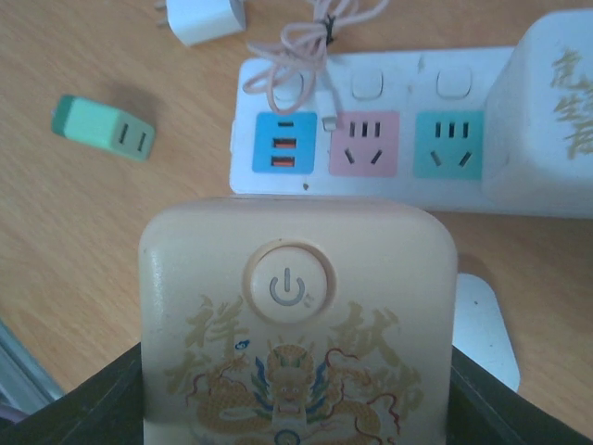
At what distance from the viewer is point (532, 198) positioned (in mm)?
142

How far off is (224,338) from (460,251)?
16.9cm

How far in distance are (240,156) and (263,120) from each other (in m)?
0.023

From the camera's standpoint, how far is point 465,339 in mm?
178

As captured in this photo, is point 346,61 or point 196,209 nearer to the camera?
point 196,209

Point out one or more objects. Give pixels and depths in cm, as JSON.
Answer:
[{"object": "white power strip", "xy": [372, 139], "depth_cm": 18.4}, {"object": "cream cube", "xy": [546, 112], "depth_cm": 11.3}, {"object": "beige cube", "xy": [296, 314], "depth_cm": 6.1}]

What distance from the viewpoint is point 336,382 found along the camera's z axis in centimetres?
6.2

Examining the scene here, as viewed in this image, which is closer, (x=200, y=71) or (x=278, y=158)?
(x=278, y=158)

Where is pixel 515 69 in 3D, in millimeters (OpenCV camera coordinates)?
(78, -53, 127)

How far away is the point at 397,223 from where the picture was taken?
61 mm

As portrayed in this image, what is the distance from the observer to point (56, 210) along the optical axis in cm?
26.4

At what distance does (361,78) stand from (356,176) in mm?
51

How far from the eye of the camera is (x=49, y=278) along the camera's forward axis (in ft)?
0.855

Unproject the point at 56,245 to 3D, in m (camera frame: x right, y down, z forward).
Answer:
(-0.172, 0.018, 0.262)

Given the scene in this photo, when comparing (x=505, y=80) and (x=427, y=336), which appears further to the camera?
(x=505, y=80)

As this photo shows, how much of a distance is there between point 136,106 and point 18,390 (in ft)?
0.722

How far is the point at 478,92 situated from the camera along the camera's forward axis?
0.571 ft

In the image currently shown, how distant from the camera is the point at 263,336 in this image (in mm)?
62
